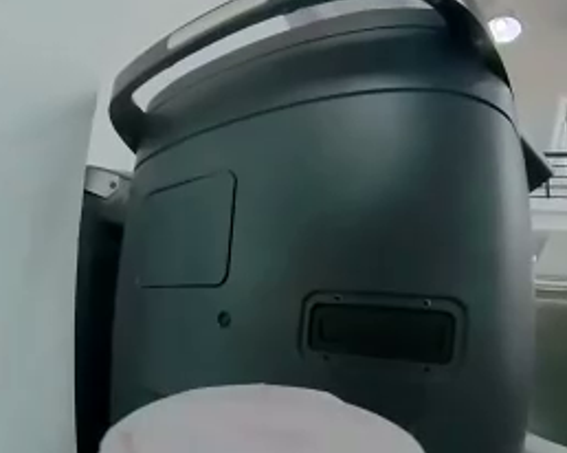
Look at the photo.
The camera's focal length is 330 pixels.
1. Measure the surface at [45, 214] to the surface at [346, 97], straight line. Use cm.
Looks like 35.5 cm.
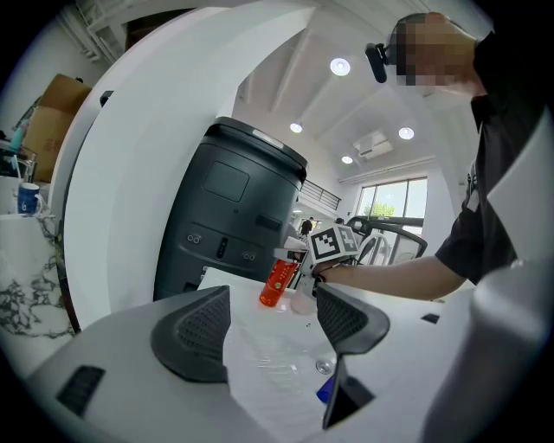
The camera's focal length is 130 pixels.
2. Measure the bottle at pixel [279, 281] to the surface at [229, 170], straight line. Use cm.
Looks like 42.2 cm.
